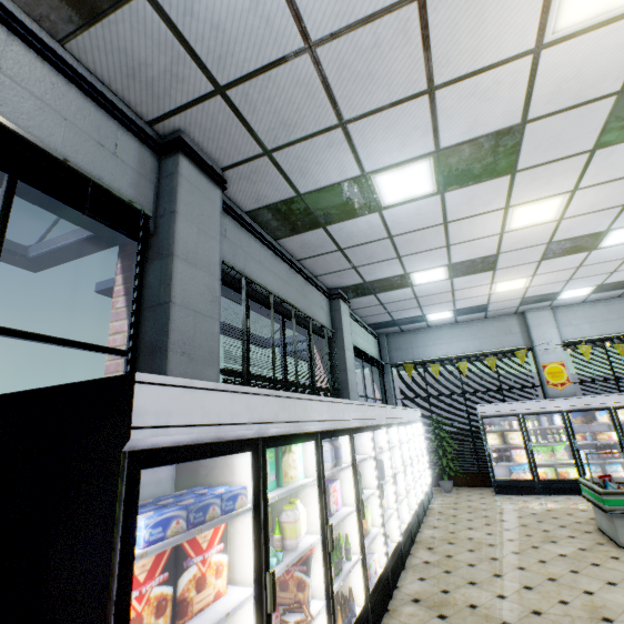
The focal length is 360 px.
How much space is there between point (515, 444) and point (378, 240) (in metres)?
7.42

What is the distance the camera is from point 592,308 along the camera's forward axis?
1069 cm

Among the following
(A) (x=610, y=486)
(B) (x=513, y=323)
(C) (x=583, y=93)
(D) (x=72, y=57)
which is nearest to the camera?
(D) (x=72, y=57)

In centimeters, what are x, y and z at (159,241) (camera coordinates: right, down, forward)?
(-142, -66, 327)

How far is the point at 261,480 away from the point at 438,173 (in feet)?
13.6

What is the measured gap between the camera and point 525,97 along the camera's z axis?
3541 millimetres

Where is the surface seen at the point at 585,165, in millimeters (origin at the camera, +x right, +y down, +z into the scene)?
(3565, -1906, 4639)

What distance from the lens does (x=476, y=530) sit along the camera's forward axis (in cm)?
671

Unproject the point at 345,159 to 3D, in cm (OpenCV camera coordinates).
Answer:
(40, -181, 419)

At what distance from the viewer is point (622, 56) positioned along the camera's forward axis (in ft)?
10.5

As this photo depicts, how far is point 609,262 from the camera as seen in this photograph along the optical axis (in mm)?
7874

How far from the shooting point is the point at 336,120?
143 inches

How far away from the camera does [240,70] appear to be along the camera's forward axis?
305 cm

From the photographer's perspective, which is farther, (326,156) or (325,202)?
(325,202)

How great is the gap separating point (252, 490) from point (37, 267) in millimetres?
3429

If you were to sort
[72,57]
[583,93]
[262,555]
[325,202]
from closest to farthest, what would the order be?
[262,555]
[72,57]
[583,93]
[325,202]

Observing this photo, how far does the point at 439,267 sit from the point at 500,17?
497 cm

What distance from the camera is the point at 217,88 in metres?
3.19

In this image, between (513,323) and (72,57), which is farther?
(513,323)

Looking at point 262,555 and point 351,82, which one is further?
point 351,82

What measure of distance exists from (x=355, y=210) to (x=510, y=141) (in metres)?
2.04

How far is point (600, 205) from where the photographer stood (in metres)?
5.60

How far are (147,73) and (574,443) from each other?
37.6 ft
